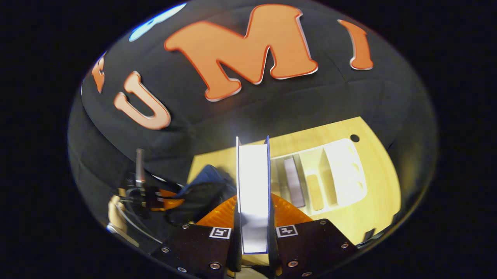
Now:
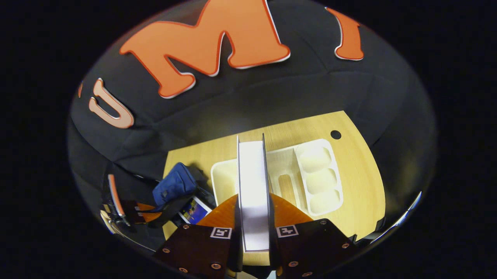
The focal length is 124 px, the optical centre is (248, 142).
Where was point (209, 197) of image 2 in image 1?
hidden
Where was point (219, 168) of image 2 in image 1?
hidden
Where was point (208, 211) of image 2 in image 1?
hidden
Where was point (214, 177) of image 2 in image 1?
hidden
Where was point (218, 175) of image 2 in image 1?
hidden
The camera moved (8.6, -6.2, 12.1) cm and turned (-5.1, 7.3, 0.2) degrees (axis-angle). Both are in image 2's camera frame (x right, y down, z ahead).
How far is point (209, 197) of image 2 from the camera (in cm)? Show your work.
Same point in image 1: hidden, so can't triangulate
Depth by eye ≈ 42.9 cm
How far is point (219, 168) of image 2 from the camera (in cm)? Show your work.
Same point in image 1: hidden, so can't triangulate
Depth by eye ≈ 36.1 cm
